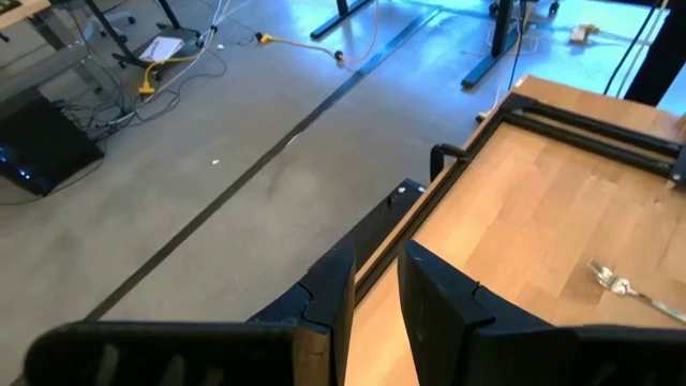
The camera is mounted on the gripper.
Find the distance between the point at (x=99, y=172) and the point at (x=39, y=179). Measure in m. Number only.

0.3

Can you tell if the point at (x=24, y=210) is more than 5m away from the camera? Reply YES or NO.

NO.

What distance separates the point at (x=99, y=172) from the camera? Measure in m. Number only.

2.3

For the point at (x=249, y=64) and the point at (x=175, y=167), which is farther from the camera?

point at (x=249, y=64)

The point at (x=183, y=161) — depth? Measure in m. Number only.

2.2

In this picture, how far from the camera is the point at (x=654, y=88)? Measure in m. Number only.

0.9

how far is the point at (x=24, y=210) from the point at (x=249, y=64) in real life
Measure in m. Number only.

1.8

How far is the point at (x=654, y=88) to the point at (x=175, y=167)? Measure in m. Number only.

2.3

